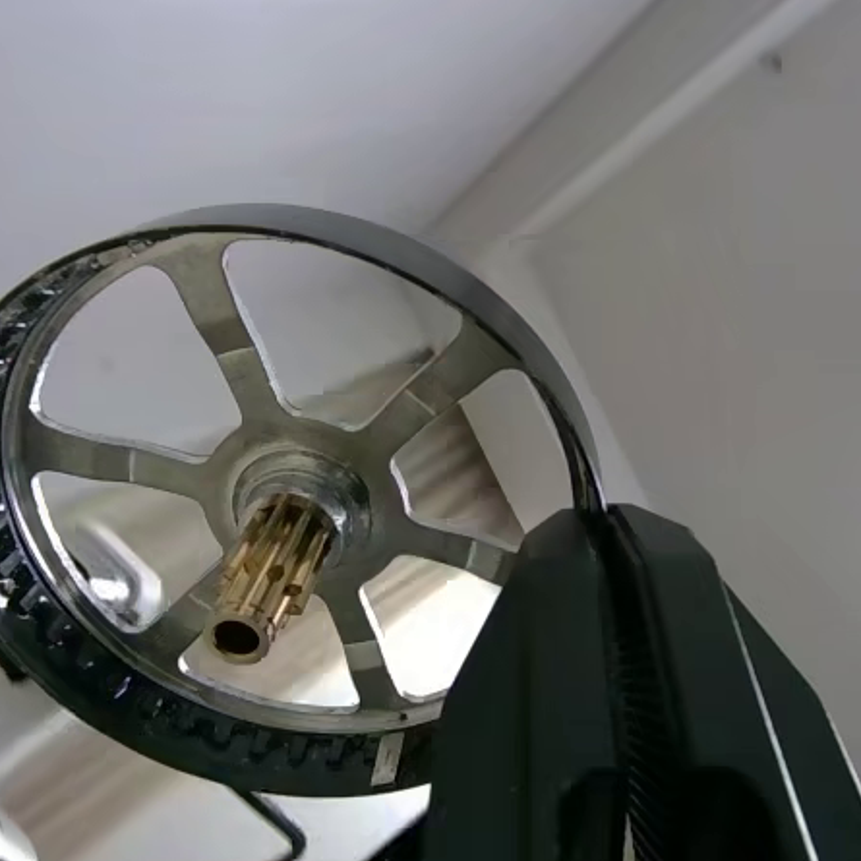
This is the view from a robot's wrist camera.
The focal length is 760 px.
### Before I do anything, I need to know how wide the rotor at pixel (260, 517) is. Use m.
0.012 m

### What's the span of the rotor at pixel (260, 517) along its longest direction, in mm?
25 mm

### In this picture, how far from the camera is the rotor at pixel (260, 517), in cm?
11.1 cm

